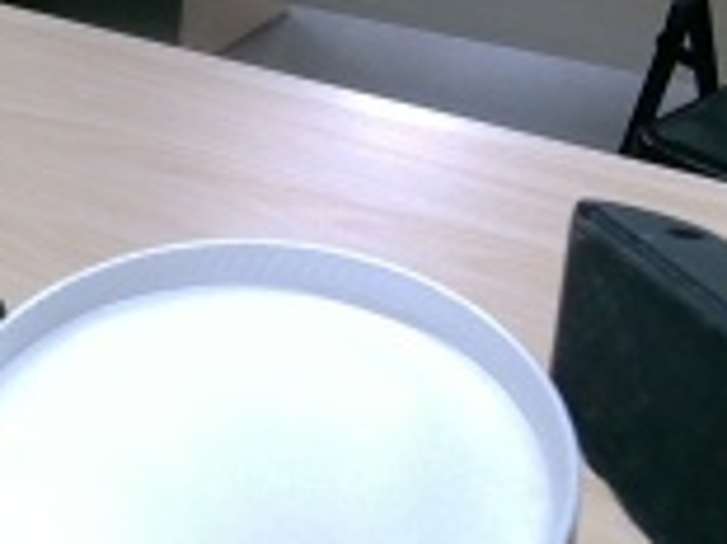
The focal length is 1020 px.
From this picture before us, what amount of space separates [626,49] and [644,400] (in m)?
1.55

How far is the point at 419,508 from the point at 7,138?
390 millimetres

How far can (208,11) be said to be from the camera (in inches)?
72.01

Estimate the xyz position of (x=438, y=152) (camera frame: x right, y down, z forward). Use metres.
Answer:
(0.030, -0.052, 0.456)

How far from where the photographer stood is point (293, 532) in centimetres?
9.2

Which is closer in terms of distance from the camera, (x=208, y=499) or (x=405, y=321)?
(x=208, y=499)

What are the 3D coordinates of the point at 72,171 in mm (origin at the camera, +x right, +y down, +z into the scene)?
(-123, -43, 420)

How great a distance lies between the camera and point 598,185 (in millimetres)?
443

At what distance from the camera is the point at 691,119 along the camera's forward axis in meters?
1.03

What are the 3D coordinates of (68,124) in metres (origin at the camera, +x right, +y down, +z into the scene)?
(-0.136, -0.068, 0.455)

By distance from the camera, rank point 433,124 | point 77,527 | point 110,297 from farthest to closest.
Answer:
point 433,124, point 110,297, point 77,527

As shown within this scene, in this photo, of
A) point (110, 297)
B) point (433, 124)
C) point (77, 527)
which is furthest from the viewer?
point (433, 124)

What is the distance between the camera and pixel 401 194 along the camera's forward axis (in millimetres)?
423

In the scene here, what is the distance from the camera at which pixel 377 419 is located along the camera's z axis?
0.343 ft

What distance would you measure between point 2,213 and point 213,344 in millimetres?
306

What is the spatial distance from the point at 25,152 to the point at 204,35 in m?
1.47

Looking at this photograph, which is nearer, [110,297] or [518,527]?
[518,527]

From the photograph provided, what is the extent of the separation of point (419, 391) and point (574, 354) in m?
0.01

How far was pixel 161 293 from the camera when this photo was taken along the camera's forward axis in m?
0.12

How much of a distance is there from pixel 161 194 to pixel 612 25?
1.27m

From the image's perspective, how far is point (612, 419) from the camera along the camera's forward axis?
3.90 inches

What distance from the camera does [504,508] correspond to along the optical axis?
0.316 ft
